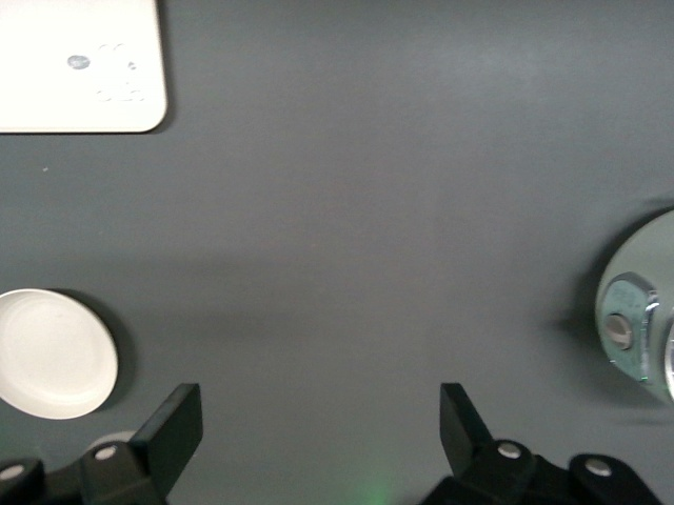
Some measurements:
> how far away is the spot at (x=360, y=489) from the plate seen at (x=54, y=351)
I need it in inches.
19.7in.
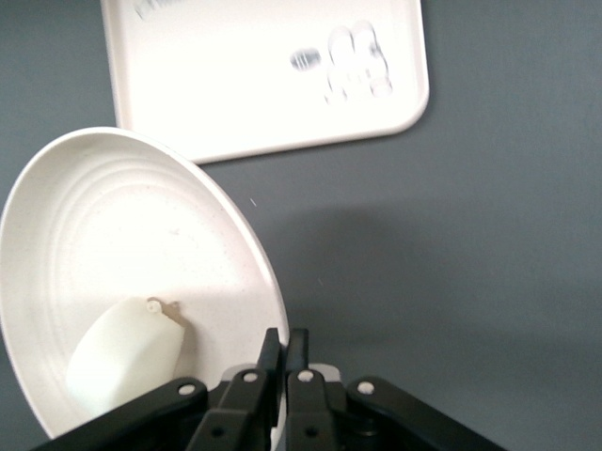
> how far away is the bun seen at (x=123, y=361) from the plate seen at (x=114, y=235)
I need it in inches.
2.6in.
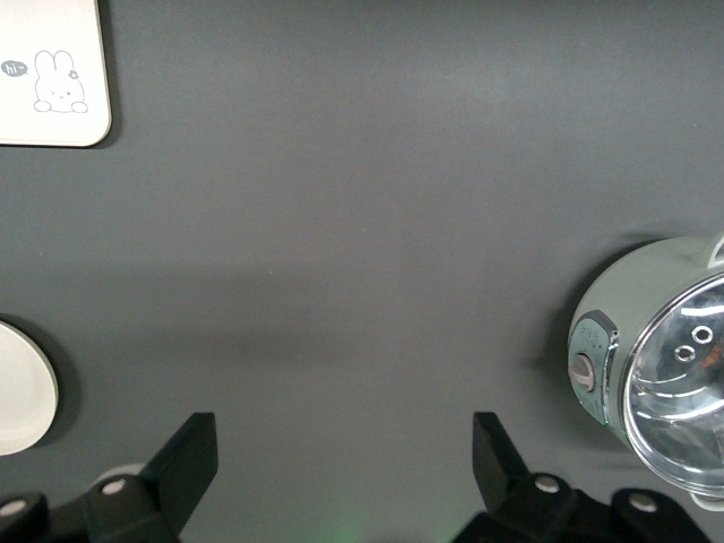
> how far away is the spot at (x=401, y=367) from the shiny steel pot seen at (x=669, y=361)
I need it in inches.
12.1in.
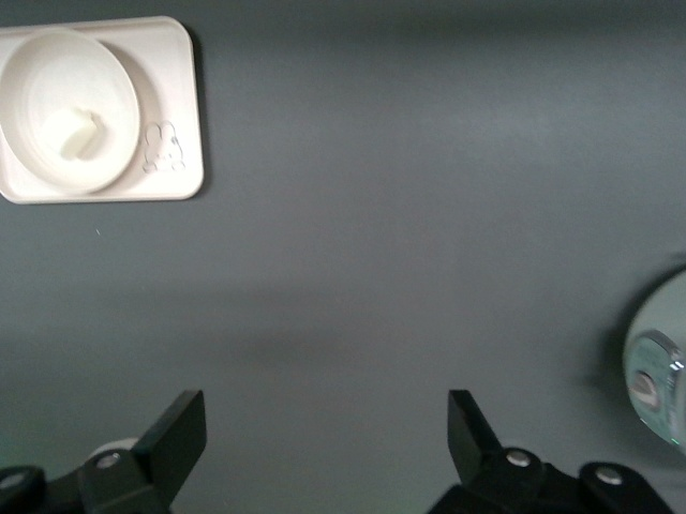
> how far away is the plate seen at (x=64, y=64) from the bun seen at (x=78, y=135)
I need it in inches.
3.5in.
